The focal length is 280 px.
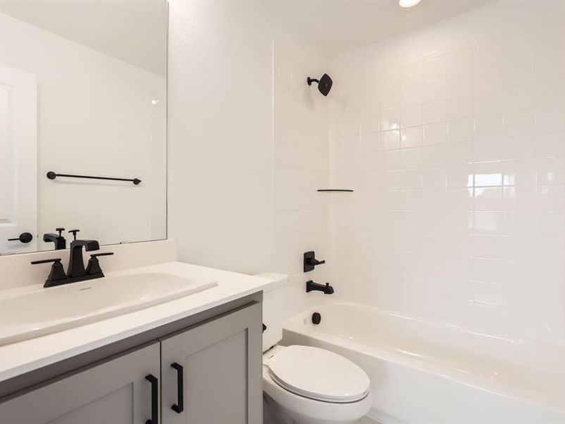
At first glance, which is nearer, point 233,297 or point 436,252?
point 233,297

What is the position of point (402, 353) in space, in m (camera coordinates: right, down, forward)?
(0.85, 1.00, 2.01)

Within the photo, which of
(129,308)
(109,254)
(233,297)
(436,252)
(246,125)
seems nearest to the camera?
(129,308)

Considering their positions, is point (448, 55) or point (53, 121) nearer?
point (53, 121)

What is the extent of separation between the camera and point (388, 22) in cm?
202

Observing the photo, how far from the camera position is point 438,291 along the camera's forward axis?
2012 millimetres

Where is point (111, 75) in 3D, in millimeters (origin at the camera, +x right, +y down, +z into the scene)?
(-705, -564, 1167)

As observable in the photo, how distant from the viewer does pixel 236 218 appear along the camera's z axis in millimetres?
1667

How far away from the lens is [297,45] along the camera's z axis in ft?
6.98

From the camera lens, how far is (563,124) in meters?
1.65

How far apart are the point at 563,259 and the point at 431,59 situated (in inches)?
59.9

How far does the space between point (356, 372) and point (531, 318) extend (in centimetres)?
122

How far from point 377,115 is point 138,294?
2.07 metres

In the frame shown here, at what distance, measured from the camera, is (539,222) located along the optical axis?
5.61 ft

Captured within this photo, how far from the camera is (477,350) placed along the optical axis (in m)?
1.82

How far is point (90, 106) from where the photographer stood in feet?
3.59

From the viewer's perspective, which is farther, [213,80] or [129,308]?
[213,80]

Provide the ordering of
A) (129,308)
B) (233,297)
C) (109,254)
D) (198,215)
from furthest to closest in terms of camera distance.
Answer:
(198,215) → (109,254) → (233,297) → (129,308)

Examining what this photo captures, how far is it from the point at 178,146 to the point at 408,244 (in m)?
1.73

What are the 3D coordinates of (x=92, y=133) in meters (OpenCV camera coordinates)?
(-0.74, -0.30, 1.10)

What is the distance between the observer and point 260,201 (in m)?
1.81

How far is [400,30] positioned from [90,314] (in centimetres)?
254

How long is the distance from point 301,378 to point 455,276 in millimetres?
1320
